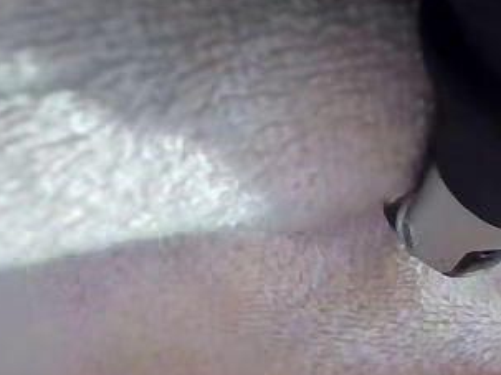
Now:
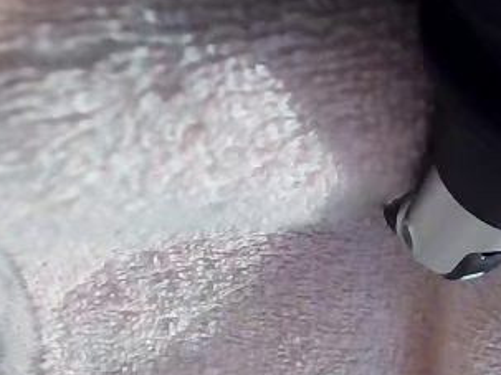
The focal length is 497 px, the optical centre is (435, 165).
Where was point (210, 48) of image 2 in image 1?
moved
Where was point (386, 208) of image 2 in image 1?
on the gripper
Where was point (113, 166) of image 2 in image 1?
moved
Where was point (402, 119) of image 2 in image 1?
moved
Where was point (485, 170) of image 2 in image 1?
on the gripper
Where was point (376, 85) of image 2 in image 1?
moved
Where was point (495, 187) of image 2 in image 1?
on the gripper
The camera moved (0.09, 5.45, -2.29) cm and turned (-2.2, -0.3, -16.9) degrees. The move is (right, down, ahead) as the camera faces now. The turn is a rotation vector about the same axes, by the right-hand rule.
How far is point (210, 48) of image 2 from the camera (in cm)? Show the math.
Same point in image 1: it moved, so can't triangulate
Depth by eye: about 8.1 cm
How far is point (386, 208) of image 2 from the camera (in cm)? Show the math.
Same point in image 1: it moves with the camera, so can't triangulate
Depth by eye: about 9.4 cm
